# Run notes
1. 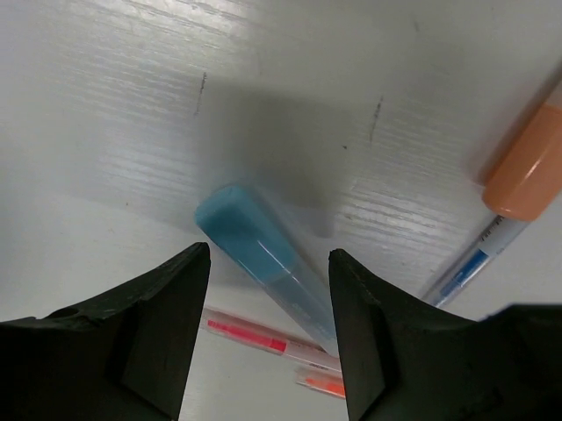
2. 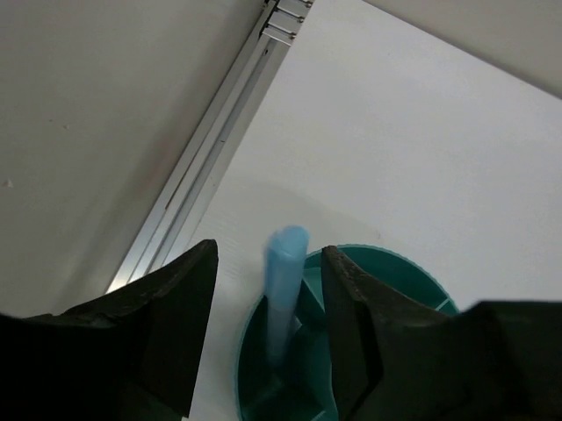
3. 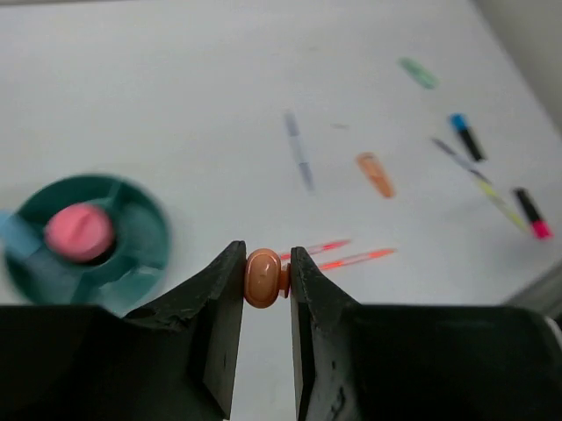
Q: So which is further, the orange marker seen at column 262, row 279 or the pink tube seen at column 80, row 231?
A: the pink tube
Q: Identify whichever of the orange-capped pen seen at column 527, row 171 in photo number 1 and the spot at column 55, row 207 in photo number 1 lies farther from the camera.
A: It's the spot at column 55, row 207 in photo number 1.
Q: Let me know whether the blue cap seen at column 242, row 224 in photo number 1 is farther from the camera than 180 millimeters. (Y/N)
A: N.
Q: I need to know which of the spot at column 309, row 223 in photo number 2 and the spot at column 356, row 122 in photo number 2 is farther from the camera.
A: The spot at column 356, row 122 in photo number 2 is farther.
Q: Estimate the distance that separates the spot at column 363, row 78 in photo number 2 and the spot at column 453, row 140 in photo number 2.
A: 122 millimeters
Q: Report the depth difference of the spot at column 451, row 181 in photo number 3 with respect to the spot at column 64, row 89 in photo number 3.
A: The spot at column 451, row 181 in photo number 3 is 163 millimeters farther back.
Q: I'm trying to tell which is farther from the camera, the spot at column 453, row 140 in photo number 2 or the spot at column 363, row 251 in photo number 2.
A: It's the spot at column 453, row 140 in photo number 2.
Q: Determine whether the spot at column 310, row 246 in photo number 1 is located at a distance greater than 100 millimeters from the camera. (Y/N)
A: Y.
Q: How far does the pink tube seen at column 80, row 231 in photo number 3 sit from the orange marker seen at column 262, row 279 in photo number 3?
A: Roughly 206 millimeters in a straight line.
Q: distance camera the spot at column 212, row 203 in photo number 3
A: Approximately 481 millimeters.
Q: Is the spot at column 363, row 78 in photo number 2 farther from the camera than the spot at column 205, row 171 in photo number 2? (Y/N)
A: Y.
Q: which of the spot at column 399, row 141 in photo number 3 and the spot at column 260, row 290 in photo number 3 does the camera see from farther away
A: It's the spot at column 399, row 141 in photo number 3.
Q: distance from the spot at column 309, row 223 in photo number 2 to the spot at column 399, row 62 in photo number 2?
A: Around 235 millimeters, point to point.
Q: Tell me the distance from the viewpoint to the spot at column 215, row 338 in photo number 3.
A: About 88 millimeters.
